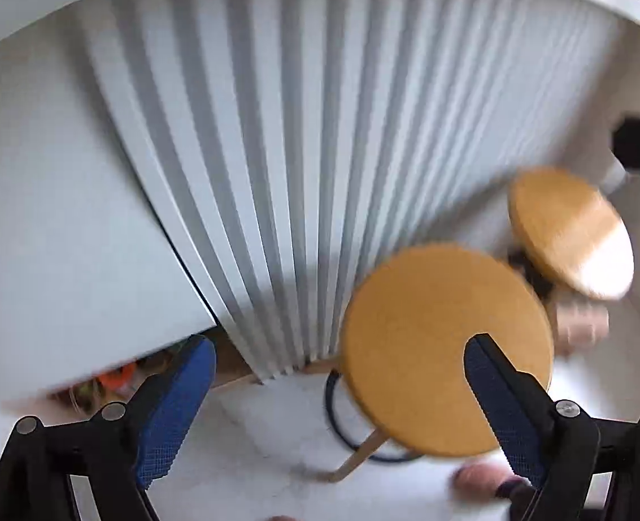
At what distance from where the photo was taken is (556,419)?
0.207ft

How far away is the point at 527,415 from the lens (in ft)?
0.221

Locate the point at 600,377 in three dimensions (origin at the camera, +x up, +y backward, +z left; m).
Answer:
(-0.437, -0.884, -0.974)

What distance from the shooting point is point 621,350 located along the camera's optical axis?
3.040ft

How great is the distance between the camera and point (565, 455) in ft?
0.170

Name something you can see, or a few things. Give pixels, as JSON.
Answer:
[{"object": "pale marble floor", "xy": [260, 429]}]

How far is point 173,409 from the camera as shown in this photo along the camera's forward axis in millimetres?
85

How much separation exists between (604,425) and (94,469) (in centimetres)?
11.8

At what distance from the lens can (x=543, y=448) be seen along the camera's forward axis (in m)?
0.059

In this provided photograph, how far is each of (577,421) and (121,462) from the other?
0.103 m

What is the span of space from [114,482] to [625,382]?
1477 mm

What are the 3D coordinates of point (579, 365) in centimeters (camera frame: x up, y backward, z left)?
(-38.1, -91.4, -87.7)

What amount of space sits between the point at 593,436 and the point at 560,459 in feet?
0.039

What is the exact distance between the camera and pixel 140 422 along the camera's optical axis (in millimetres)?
71

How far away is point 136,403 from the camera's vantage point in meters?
0.077
